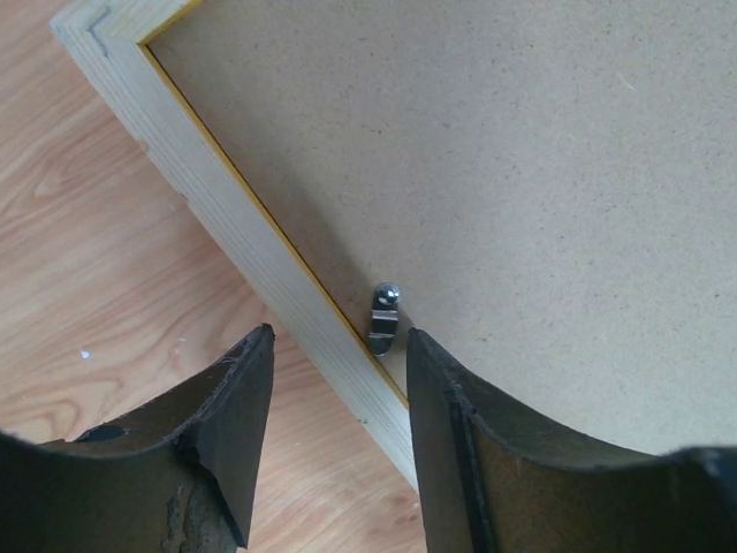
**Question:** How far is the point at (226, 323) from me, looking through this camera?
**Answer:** The point at (226, 323) sits about 15.7 cm away.

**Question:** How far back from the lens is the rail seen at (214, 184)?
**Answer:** Roughly 12.6 cm.

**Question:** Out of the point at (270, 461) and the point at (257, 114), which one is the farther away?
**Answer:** The point at (270, 461), it's more distant.

